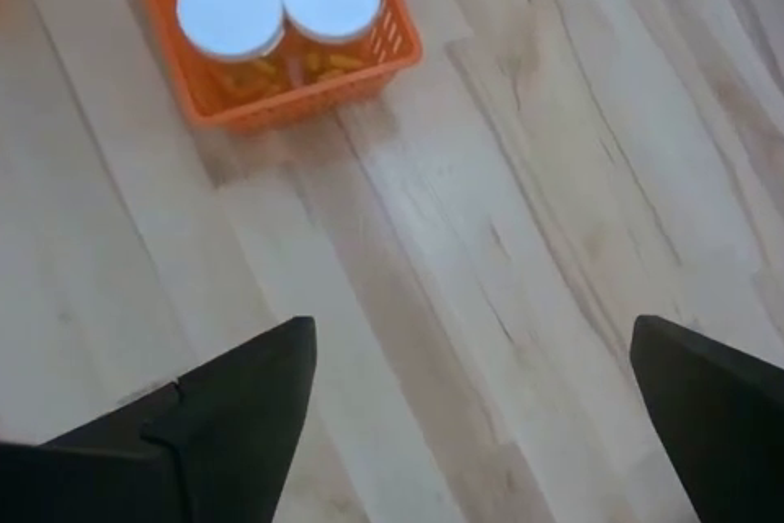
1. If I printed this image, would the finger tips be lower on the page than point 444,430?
No.
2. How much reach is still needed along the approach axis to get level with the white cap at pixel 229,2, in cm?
That'd be 15.8cm.
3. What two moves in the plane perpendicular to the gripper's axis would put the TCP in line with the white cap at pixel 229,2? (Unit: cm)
Go 9.7cm to the left and 7.4cm up.
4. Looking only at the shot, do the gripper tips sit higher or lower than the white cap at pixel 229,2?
In the shot, the gripper tips appear lower than the white cap at pixel 229,2.
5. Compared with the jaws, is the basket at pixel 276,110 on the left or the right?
The basket at pixel 276,110? left.
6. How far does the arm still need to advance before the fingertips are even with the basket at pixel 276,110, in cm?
Approximately 17.6cm.
